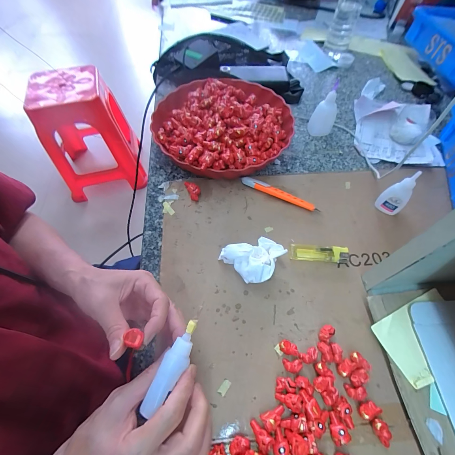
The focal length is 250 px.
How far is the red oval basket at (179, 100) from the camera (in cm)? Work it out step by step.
Opposite edges: (149, 128), (294, 128)
Actual size ≈ 26.1 cm
Apparent size = 294 − 149 = 145 px
Distance = focal length × actual size / apparent size = 250 × 26.1 / 145 = 45.0 cm
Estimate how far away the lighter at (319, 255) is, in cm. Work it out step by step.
Opposite edges: (290, 251), (349, 256)
Actual size ≈ 8.3 cm
Apparent size = √((349 − 290)² + (256 − 251)²) = 59 px
Distance = focal length × actual size / apparent size = 250 × 8.3 / 59 = 35.2 cm
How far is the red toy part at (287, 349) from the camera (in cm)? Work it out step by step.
Opposite edges: (279, 343), (299, 355)
Actual size ≈ 2.7 cm
Apparent size = √((299 − 279)² + (355 − 343)²) = 23 px
Distance = focal length × actual size / apparent size = 250 × 2.7 / 23 = 29.3 cm
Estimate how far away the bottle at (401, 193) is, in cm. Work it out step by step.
Opposite edges: (420, 170), (381, 212)
Actual size ≈ 8.2 cm
Apparent size = √((420 − 381)² + (212 − 170)²) = 57 px
Distance = focal length × actual size / apparent size = 250 × 8.2 / 57 = 36.0 cm
